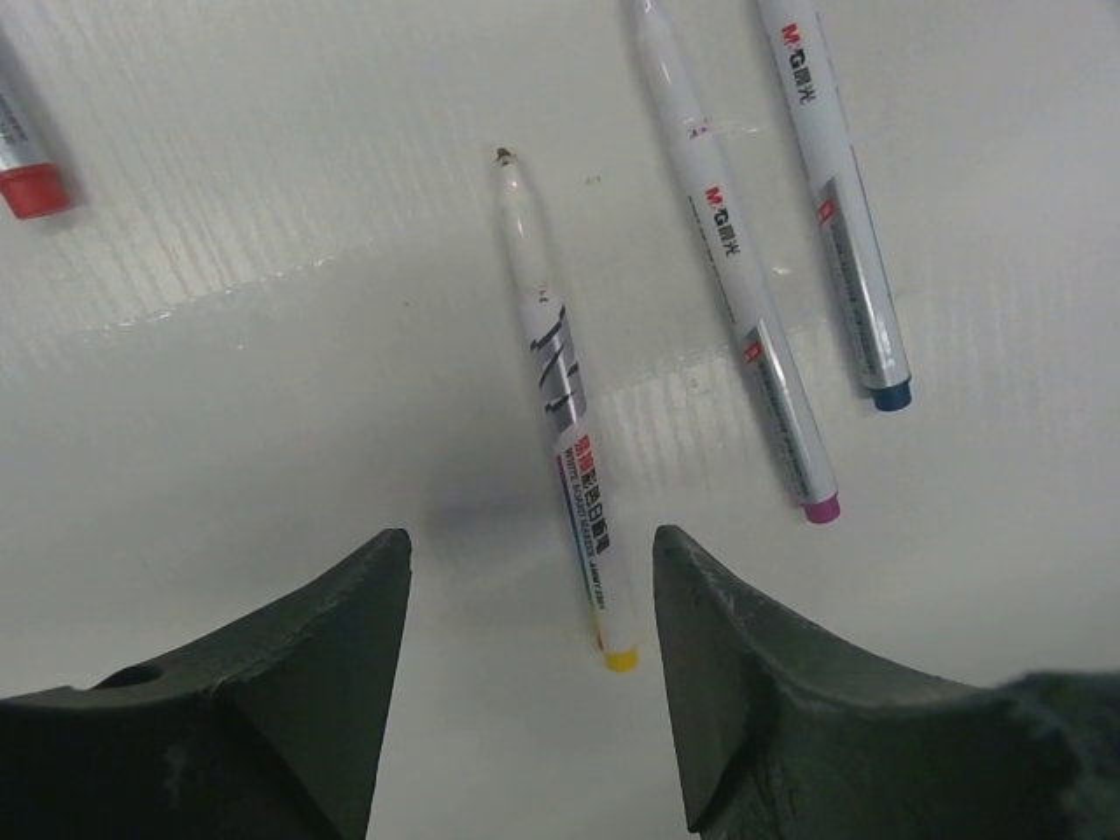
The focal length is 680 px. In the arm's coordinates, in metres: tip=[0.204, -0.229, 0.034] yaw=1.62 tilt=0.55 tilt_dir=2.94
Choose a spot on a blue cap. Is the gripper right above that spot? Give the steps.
Blue cap: pixel (893, 398)
Spot straight below the gripper: (522, 505)
Offset right in the image ~ 0.089 m
Offset up in the image ~ 0.027 m
Image right, in the arm's axes = (cos(yaw), sin(yaw)) = (cos(1.62), sin(1.62)) = (-0.049, 0.999)
Image up, in the arm's axes = (-sin(yaw), cos(yaw)) = (-0.999, -0.049)
Move = offset right * image right + offset up * image up = 0.089 * (-0.049, 0.999) + 0.027 * (-0.999, -0.049) = (-0.031, 0.088) m
Target = tip + move = (0.204, -0.229) + (-0.031, 0.088) = (0.173, -0.141) m
Distance to move = sqrt((-0.031)**2 + 0.088**2) = 0.093 m
Lined up (within 0.02 m)? 0.093 >= 0.02, so no
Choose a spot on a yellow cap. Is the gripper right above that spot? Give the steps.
Yellow cap: pixel (620, 664)
Spot straight below the gripper: (522, 505)
Offset right in the image ~ 0.025 m
Offset up in the image ~ -0.044 m
Image right, in the arm's axes = (cos(yaw), sin(yaw)) = (cos(1.62), sin(1.62)) = (-0.049, 0.999)
Image up, in the arm's axes = (-sin(yaw), cos(yaw)) = (-0.999, -0.049)
Move = offset right * image right + offset up * image up = 0.025 * (-0.049, 0.999) + (-0.044) * (-0.999, -0.049) = (0.043, 0.027) m
Target = tip + move = (0.204, -0.229) + (0.043, 0.027) = (0.247, -0.202) m
Distance to move = sqrt(0.043**2 + 0.027**2) = 0.051 m
Lined up (within 0.02 m)? 0.051 >= 0.02, so no
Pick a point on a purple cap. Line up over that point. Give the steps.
Purple cap: pixel (818, 511)
Spot straight below the gripper: (522, 505)
Offset right in the image ~ 0.074 m
Offset up in the image ~ -0.003 m
Image right, in the arm's axes = (cos(yaw), sin(yaw)) = (cos(1.62), sin(1.62)) = (-0.049, 0.999)
Image up, in the arm's axes = (-sin(yaw), cos(yaw)) = (-0.999, -0.049)
Move = offset right * image right + offset up * image up = 0.074 * (-0.049, 0.999) + (-0.003) * (-0.999, -0.049) = (-0.001, 0.074) m
Target = tip + move = (0.204, -0.229) + (-0.001, 0.074) = (0.203, -0.155) m
Distance to move = sqrt((-0.001)**2 + 0.074**2) = 0.074 m
Lined up to begin with (within 0.02 m)? 0.074 >= 0.02, so no
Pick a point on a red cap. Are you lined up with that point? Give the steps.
Red cap: pixel (32, 191)
Spot straight below the gripper: (522, 505)
Offset right in the image ~ -0.090 m
Offset up in the image ~ 0.071 m
Image right, in the arm's axes = (cos(yaw), sin(yaw)) = (cos(1.62), sin(1.62)) = (-0.049, 0.999)
Image up, in the arm's axes = (-sin(yaw), cos(yaw)) = (-0.999, -0.049)
Move = offset right * image right + offset up * image up = -0.090 * (-0.049, 0.999) + 0.071 * (-0.999, -0.049) = (-0.067, -0.093) m
Target = tip + move = (0.204, -0.229) + (-0.067, -0.093) = (0.137, -0.322) m
Distance to move = sqrt((-0.067)**2 + (-0.093)**2) = 0.115 m
Lined up (within 0.02 m)? 0.115 >= 0.02, so no
